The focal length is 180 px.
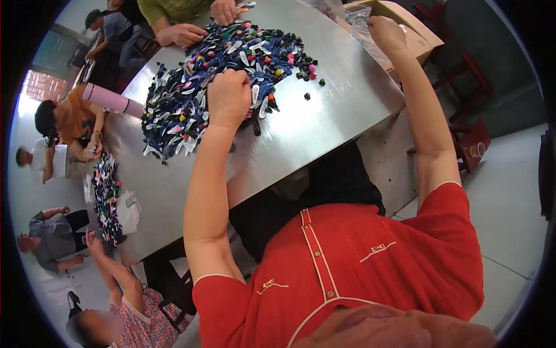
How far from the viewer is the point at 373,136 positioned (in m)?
1.009

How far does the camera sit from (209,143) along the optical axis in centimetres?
27.1

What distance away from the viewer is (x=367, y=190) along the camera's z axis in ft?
1.483

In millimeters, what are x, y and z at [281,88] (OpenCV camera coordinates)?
(-5, -564, 1050)

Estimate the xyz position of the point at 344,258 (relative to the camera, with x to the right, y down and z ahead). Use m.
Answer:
(0.093, 0.123, 0.234)

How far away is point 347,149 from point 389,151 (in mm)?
738

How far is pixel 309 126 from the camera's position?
1.059m

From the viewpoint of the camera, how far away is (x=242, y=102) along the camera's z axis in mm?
282

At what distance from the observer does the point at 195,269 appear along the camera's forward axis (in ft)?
0.792

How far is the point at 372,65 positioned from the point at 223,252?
50.9cm

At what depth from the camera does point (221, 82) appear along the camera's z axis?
26.9 cm

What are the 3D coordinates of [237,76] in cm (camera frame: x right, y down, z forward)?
(-8.2, -18.3, 28.2)

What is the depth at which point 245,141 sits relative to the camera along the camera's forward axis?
0.355m

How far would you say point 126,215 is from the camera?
0.420m
